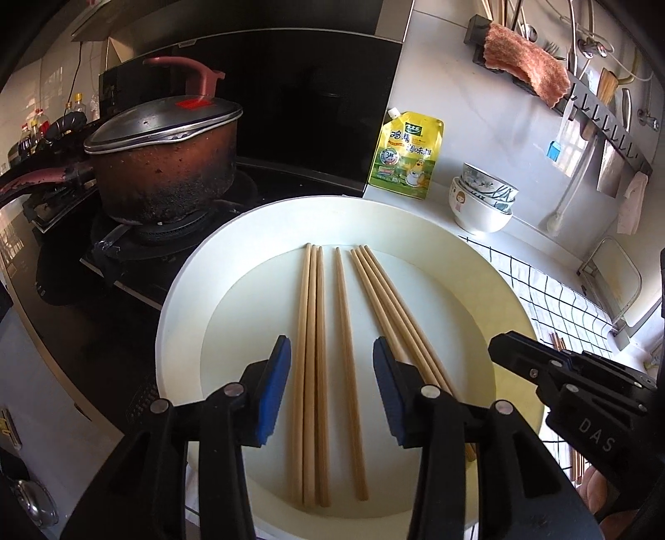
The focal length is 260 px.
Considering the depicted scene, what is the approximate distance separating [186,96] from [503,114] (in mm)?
547

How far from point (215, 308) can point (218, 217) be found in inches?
4.74

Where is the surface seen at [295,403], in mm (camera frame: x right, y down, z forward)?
(-25, 83, 155)

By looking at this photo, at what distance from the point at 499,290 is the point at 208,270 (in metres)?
0.265

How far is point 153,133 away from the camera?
14.5cm

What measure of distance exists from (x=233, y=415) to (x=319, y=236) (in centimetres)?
22.0

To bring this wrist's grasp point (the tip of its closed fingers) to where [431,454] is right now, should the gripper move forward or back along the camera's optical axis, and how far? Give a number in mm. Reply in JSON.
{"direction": "back", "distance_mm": 80}

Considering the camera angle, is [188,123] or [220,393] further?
[188,123]

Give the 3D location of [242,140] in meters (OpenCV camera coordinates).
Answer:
(-0.188, -0.289, 0.451)

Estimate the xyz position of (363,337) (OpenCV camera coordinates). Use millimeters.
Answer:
(26, 49, 208)

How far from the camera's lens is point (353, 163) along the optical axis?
0.438 metres

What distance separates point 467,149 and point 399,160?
153 mm

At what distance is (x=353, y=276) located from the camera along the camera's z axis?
25.4 centimetres

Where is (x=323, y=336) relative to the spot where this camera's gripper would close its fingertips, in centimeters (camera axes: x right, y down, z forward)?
(-0.7, 1.0, 6.7)

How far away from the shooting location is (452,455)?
0.049 meters

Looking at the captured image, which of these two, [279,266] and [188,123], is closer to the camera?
[188,123]

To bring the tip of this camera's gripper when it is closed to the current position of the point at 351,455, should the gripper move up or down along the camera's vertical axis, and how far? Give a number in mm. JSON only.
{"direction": "down", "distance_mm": 82}

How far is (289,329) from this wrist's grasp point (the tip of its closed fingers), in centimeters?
7.7

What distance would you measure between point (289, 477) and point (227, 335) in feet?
0.376

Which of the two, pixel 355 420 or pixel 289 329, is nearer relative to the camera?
pixel 355 420

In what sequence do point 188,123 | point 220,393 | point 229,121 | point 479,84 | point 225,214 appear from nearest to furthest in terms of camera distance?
point 220,393 → point 188,123 → point 229,121 → point 225,214 → point 479,84

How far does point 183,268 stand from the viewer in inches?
5.87

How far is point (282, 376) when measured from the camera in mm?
103

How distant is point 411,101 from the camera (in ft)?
1.295

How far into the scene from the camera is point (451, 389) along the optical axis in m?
0.178

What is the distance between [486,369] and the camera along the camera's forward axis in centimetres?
20.1

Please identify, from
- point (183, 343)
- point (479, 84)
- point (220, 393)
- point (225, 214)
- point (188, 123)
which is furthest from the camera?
point (479, 84)
